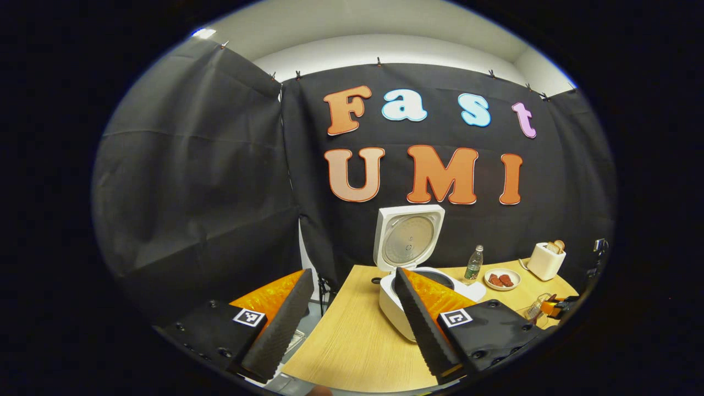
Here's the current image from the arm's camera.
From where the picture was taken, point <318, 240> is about 1104 mm away.
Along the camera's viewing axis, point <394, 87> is 763 mm out.
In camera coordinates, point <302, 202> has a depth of 1053 mm.
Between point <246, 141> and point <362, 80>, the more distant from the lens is point <362, 80>.
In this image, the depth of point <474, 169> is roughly 701 mm.
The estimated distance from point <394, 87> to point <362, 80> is 200 mm.
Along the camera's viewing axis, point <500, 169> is 647 mm out.
